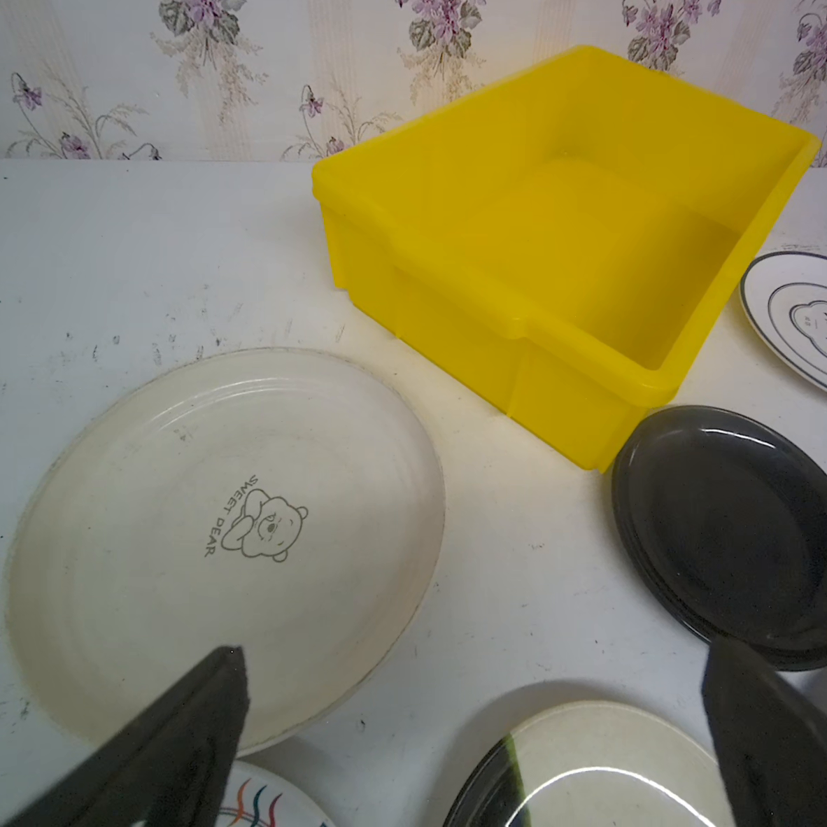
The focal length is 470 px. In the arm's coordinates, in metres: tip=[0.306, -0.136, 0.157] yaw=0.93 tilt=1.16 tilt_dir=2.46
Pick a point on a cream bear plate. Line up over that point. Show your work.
Cream bear plate: pixel (238, 513)
Going straight down, the gripper lands at: (441, 752)
Error right in the image ≈ -0.114 m
Error up in the image ≈ 0.100 m
Image right, in the arm's axes = (cos(yaw), sin(yaw)) = (cos(0.93), sin(0.93)) = (0.598, 0.802)
Image up, in the arm's axes = (-sin(yaw), cos(yaw)) = (-0.802, 0.598)
Move = error right × image right + error up × image up = -0.114 × (0.598, 0.802) + 0.100 × (-0.802, 0.598) = (-0.148, -0.032) m
Target = tip + move = (0.306, -0.136) + (-0.148, -0.032) = (0.158, -0.168) m
Distance to move = √((-0.148)² + (-0.032)²) = 0.151 m
Lined up before the move (within 0.02 m)? 0.151 ≥ 0.02, so no
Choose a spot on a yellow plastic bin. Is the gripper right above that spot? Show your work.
Yellow plastic bin: pixel (546, 230)
Going straight down, the gripper lands at: (441, 752)
Error right in the image ≈ 0.083 m
Error up in the image ≈ 0.377 m
Image right, in the arm's axes = (cos(yaw), sin(yaw)) = (cos(0.93), sin(0.93)) = (0.598, 0.802)
Image up, in the arm's axes = (-sin(yaw), cos(yaw)) = (-0.802, 0.598)
Move = error right × image right + error up × image up = 0.083 × (0.598, 0.802) + 0.377 × (-0.802, 0.598) = (-0.253, 0.292) m
Target = tip + move = (0.306, -0.136) + (-0.253, 0.292) = (0.053, 0.156) m
Distance to move = √((-0.253)² + 0.292²) = 0.386 m
Lined up (within 0.02 m)? 0.386 ≥ 0.02, so no
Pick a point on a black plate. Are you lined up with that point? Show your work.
Black plate: pixel (741, 534)
Going straight down, the gripper lands at: (441, 752)
Error right in the image ≈ 0.179 m
Error up in the image ≈ 0.101 m
Image right, in the arm's axes = (cos(yaw), sin(yaw)) = (cos(0.93), sin(0.93)) = (0.598, 0.802)
Image up, in the arm's axes = (-sin(yaw), cos(yaw)) = (-0.802, 0.598)
Move = error right × image right + error up × image up = 0.179 × (0.598, 0.802) + 0.101 × (-0.802, 0.598) = (0.026, 0.204) m
Target = tip + move = (0.306, -0.136) + (0.026, 0.204) = (0.332, 0.068) m
Distance to move = √(0.026² + 0.204²) = 0.206 m
Lined up (within 0.02 m)? 0.206 ≥ 0.02, so no
